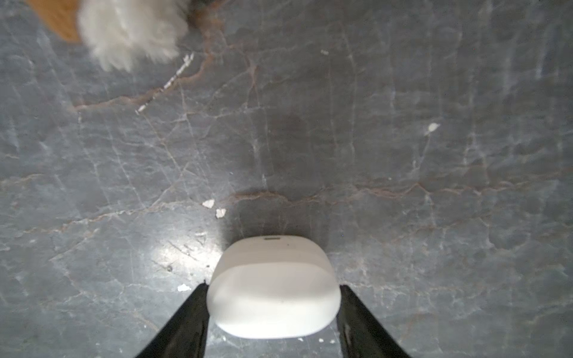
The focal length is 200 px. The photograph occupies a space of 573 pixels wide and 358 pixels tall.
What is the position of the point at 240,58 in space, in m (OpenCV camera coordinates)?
(-0.014, -0.047, 0.083)

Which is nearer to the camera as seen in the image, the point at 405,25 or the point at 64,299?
the point at 405,25

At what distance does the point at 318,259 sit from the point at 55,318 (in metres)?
0.165

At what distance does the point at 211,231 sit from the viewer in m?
0.107

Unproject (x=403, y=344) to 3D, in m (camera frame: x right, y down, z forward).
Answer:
(0.086, 0.103, 0.133)

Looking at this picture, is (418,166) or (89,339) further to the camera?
(89,339)

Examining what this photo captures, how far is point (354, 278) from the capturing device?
4.59 inches

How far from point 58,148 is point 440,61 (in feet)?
0.568

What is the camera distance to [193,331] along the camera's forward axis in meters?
0.075

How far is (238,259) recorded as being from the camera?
8.7 cm

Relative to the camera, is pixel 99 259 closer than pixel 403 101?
No

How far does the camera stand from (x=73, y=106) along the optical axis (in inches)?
3.45

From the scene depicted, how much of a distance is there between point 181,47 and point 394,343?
12.4cm

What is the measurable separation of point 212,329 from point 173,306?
2.8 centimetres

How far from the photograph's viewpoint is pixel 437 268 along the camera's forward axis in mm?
115

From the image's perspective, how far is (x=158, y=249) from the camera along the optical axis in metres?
0.110

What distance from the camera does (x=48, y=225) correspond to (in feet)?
0.343
